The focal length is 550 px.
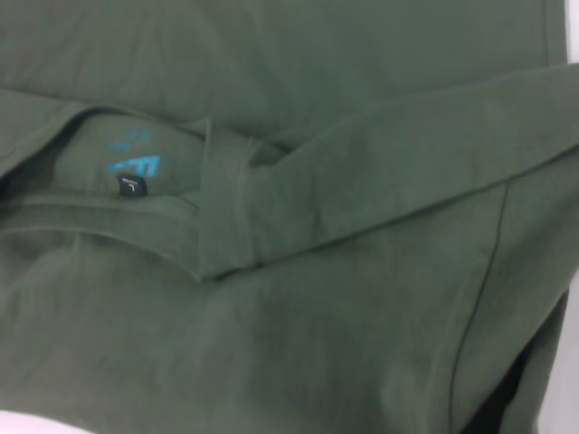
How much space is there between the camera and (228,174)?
0.962 feet

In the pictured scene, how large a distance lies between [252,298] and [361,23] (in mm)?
158

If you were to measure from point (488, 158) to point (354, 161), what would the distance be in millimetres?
60

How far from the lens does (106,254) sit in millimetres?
307

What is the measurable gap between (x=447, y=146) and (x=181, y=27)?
7.79 inches

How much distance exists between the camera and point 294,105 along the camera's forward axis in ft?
0.958

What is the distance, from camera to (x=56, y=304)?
30.9 cm

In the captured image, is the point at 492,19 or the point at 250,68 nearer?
the point at 492,19

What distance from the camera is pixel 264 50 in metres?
0.317

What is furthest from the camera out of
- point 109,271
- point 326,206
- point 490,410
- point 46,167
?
point 46,167

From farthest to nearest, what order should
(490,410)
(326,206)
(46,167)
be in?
(46,167), (326,206), (490,410)

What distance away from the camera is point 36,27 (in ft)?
1.361

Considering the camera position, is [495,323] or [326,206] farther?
[326,206]

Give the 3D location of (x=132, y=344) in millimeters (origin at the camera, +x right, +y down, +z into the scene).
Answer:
(-82, 63, 279)

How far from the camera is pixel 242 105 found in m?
0.308

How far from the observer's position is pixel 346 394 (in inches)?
8.84

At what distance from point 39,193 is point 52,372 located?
0.116 m

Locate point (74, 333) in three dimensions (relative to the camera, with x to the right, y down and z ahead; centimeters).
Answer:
(-11.8, 6.1, 29.6)

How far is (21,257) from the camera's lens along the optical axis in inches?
13.08

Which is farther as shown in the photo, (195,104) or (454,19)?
(195,104)

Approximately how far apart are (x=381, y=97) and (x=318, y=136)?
3.7 centimetres

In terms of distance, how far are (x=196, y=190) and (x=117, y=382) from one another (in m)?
0.106

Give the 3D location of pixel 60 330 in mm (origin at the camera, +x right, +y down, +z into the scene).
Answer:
(-128, 60, 301)
